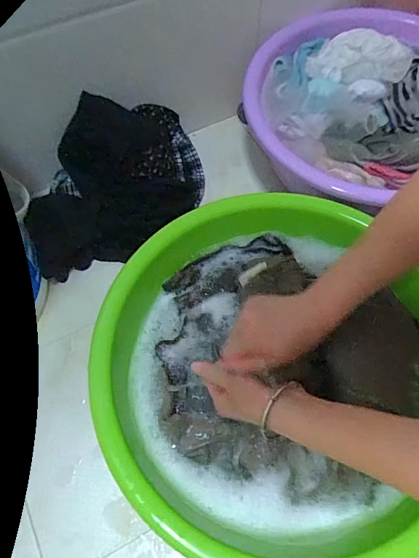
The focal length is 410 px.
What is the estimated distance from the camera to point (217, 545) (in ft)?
1.276

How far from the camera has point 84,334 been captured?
0.653m

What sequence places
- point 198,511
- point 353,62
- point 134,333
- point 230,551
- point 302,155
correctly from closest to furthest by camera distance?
point 230,551 < point 198,511 < point 134,333 < point 302,155 < point 353,62

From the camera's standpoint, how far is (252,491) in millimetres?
472

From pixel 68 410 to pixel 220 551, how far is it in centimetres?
30.0

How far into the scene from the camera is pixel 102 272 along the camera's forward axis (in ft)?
2.287

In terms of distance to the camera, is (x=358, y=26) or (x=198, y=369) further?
(x=358, y=26)

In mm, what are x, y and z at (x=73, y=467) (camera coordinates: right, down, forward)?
(-186, 258, 555)

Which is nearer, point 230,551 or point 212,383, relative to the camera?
point 230,551

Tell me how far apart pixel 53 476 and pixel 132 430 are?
15.9cm

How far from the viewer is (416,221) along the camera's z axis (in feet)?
1.294

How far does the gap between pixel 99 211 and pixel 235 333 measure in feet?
1.202

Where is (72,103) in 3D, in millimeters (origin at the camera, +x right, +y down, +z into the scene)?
(-216, -276, 638)

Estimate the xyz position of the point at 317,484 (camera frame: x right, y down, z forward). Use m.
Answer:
(0.120, 0.229, 0.452)

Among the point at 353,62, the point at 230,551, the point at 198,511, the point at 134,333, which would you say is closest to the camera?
the point at 230,551

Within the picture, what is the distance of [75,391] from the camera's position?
59.6 cm

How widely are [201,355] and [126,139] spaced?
14.24 inches

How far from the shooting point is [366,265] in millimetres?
420

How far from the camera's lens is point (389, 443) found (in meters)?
0.341

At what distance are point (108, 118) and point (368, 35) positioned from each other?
1.583ft

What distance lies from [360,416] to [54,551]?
41.8cm

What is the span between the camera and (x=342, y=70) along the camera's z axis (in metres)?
0.710

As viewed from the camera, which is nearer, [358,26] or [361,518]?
[361,518]
